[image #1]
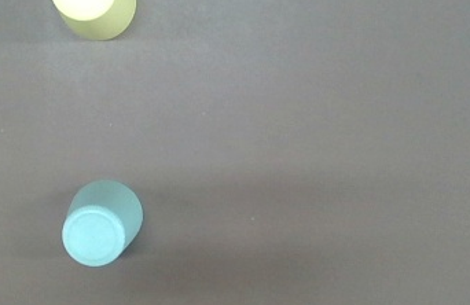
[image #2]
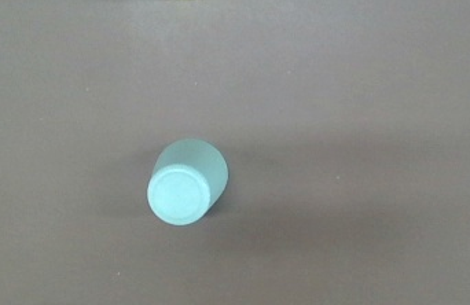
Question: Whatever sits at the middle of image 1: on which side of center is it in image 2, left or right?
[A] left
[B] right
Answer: B

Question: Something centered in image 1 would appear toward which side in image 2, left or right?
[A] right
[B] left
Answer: A

